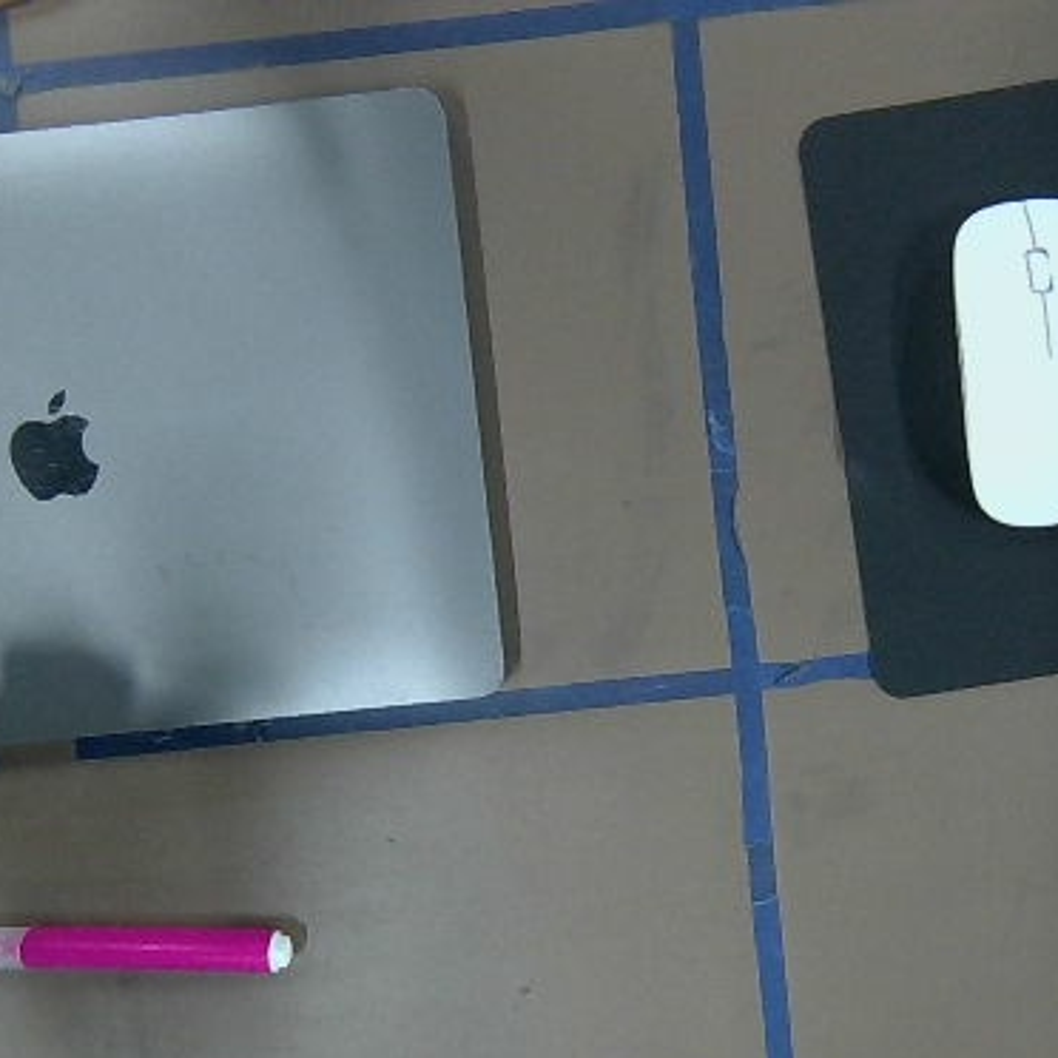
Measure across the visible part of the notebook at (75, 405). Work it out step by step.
Physical span ≈ 21.3 cm
Edges: (47, 132), (110, 732)
Apparent span = √((110 - 47)² + (732 - 132)²) = 603 px
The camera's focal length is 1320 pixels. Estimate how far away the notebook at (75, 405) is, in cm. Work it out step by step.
Depth = focal length × physical span / apparent span = 1320 × 21.3 / 603 = 46.6 cm
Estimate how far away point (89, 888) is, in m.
0.50
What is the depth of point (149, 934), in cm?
48.9
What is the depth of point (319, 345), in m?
0.47
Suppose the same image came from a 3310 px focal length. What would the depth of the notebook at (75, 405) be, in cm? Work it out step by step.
Depth = focal length × physical span / apparent span = 3310 × 21.3 / 603 = 116.9 cm
